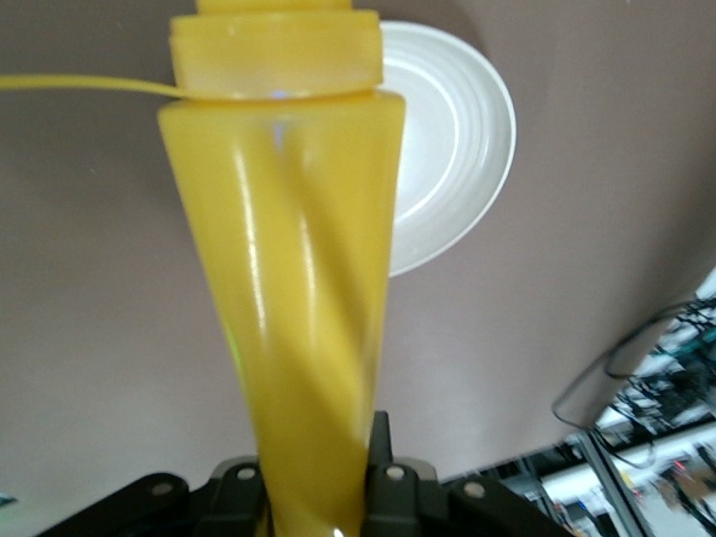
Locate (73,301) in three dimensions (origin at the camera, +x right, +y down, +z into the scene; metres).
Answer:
(-0.212, 0.025, 0.349)

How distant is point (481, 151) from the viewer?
1.032 ft

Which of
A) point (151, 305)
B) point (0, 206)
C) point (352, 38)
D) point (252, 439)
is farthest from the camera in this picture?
point (252, 439)

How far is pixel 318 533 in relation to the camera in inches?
4.32

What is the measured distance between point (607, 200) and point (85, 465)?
636 mm

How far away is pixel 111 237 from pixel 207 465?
0.443 metres

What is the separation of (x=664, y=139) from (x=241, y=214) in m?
0.406

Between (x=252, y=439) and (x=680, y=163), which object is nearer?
(x=680, y=163)

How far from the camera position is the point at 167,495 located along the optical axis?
108 millimetres

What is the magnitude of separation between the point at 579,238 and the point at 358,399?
16.16 inches

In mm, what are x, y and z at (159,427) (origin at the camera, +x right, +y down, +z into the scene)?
(-224, 180, 529)

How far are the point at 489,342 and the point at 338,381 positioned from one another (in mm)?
505

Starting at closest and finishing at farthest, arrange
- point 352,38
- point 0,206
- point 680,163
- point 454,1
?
point 352,38, point 454,1, point 0,206, point 680,163

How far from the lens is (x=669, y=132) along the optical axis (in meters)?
0.364

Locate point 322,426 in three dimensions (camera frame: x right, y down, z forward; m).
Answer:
(-0.007, 0.033, 0.097)

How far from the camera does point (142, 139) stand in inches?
10.49

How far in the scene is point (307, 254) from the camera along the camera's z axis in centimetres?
7.9

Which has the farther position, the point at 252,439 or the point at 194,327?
the point at 252,439

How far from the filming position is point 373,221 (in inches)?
3.31

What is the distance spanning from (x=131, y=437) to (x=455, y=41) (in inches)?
20.61

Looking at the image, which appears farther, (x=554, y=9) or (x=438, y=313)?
(x=438, y=313)

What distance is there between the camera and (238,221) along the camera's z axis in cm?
7.6

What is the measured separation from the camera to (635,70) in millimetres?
311
